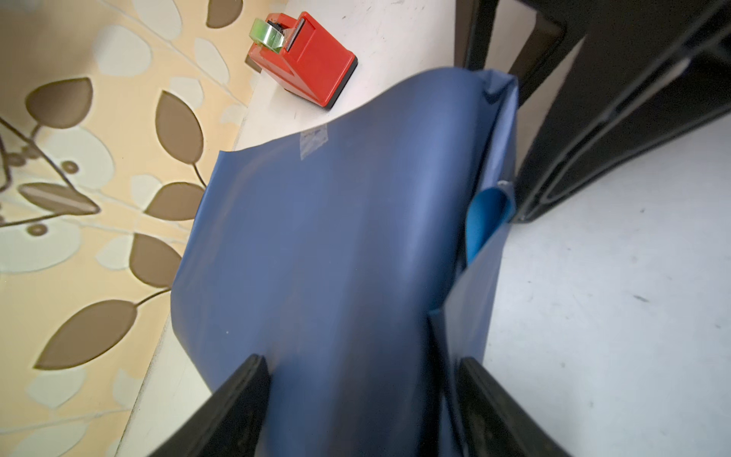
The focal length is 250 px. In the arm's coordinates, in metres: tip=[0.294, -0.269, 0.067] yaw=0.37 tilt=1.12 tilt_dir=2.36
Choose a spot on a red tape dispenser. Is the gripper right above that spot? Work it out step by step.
Red tape dispenser: at (305, 59)
Going straight down, the gripper lands at: (362, 375)
Gap right in the picture ≈ -0.066 m
Gap up in the picture ≈ 0.258 m
Picture right, in the arm's axes = (cos(yaw), sin(yaw)) = (cos(0.37), sin(0.37)) = (0.932, 0.362)
Picture up, in the arm's axes = (-sin(yaw), cos(yaw)) = (-0.362, 0.932)
Move = gap right × picture right + gap up × picture up = -0.066 × (0.932, 0.362) + 0.258 × (-0.362, 0.932) = (-0.155, 0.217) m
New position = tip + move = (0.294, -0.269) + (-0.155, 0.217) = (0.139, -0.052) m
Length of the move = √((-0.155)² + 0.217²) = 0.267 m
Lined up (within 0.02 m)? 0.267 ≥ 0.02, so no
